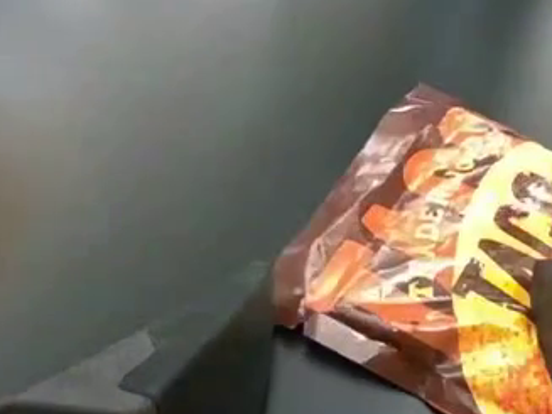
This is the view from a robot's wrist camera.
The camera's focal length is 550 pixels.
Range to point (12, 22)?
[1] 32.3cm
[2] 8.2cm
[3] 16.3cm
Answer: 3
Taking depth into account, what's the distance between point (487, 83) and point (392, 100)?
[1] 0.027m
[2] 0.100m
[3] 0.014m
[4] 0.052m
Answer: 1
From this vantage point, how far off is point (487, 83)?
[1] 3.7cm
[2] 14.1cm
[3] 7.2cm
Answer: 2
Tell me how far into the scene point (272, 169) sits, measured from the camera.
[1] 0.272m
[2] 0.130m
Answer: 2
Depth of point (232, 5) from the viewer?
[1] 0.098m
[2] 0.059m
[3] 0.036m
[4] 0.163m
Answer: 4
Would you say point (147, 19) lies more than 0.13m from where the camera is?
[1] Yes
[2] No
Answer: 1
